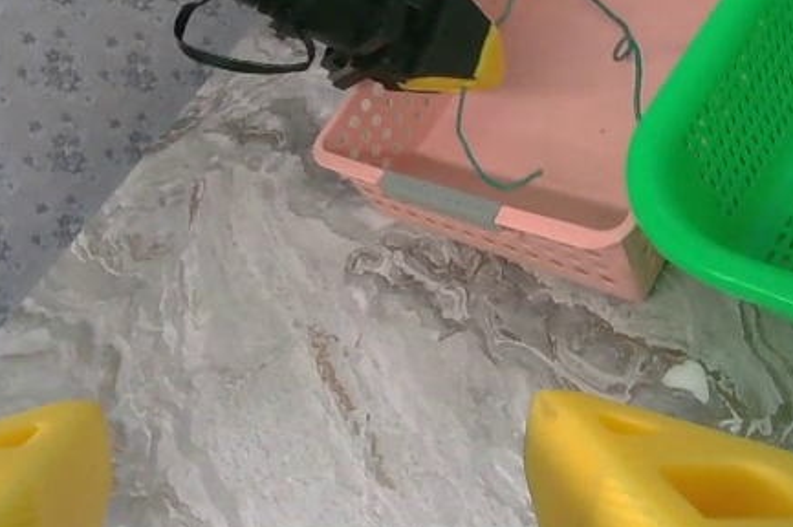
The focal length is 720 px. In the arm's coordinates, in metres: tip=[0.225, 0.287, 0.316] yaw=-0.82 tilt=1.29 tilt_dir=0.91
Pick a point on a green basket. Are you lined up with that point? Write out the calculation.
Green basket: at (755, 193)
Going straight down, the gripper lands: below the picture
Offset right in the picture ≈ 0.118 m
Offset up in the picture ≈ 0.214 m
Picture right, in the arm's axes = (cos(yaw), sin(yaw)) = (cos(-0.82), sin(-0.82)) = (0.682, -0.731)
Picture up, in the arm's axes = (-sin(yaw), cos(yaw)) = (0.731, 0.682)
Move = offset right · picture right + offset up · picture up = 0.118 · (0.682, -0.731) + 0.214 · (0.731, 0.682) = (0.237, 0.060) m
Target = tip + move = (0.225, 0.287) + (0.237, 0.060) = (0.462, 0.347) m
Length of the move = √(0.237² + 0.060²) = 0.244 m
Lined up (within 0.02 m)? 0.244 ≥ 0.02, so no
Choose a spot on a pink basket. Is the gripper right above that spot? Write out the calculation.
Pink basket: at (559, 119)
Going straight down, the gripper lands: below the picture
Offset right in the picture ≈ 0.040 m
Offset up in the picture ≈ 0.325 m
Picture right, in the arm's axes = (cos(yaw), sin(yaw)) = (cos(-0.82), sin(-0.82)) = (0.682, -0.731)
Picture up, in the arm's axes = (-sin(yaw), cos(yaw)) = (0.731, 0.682)
Move = offset right · picture right + offset up · picture up = 0.040 · (0.682, -0.731) + 0.325 · (0.731, 0.682) = (0.265, 0.192) m
Target = tip + move = (0.225, 0.287) + (0.265, 0.192) = (0.490, 0.479) m
Length of the move = √(0.265² + 0.192²) = 0.327 m
Lined up (within 0.02 m)? 0.327 ≥ 0.02, so no
